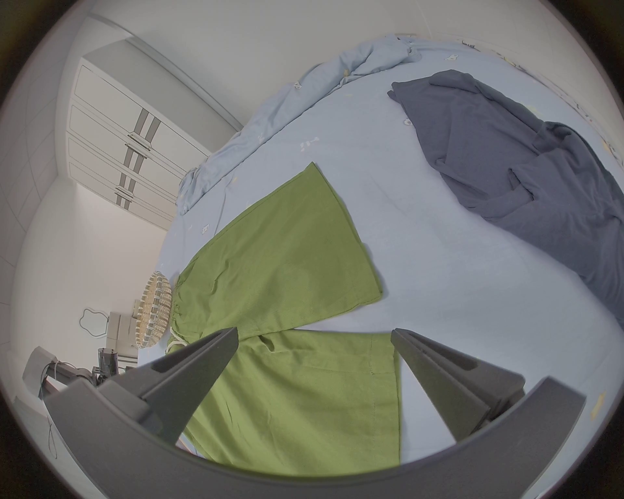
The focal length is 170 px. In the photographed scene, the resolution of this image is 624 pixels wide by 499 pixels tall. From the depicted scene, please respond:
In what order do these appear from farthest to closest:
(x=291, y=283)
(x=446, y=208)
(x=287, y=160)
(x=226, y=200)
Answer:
1. (x=226, y=200)
2. (x=287, y=160)
3. (x=291, y=283)
4. (x=446, y=208)

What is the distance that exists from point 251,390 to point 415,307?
0.227m

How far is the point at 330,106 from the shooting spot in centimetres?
38.4

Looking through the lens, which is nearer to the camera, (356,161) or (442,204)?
(442,204)

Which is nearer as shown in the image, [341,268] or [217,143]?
[341,268]

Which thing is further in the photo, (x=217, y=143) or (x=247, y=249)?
(x=217, y=143)

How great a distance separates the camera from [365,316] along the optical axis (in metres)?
0.149

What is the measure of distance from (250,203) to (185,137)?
115.3cm

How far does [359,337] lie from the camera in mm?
143

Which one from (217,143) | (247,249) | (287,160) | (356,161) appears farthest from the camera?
(217,143)

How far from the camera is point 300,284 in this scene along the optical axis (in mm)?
201

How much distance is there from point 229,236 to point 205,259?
9.5cm

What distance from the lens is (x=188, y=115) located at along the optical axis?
86.7 cm

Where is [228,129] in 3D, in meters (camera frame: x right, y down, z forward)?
(-0.755, -1.096, 1.234)

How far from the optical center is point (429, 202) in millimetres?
155

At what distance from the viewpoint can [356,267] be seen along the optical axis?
0.566 ft

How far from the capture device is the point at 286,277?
0.697 ft

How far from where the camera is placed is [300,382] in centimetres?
15.2

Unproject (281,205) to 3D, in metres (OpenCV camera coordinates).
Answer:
(-0.053, -0.079, 0.291)

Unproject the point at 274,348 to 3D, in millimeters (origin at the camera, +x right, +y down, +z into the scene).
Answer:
(-46, 121, 185)

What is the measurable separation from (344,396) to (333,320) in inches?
3.03

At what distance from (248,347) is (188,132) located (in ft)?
4.643

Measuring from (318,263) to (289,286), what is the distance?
0.154 feet
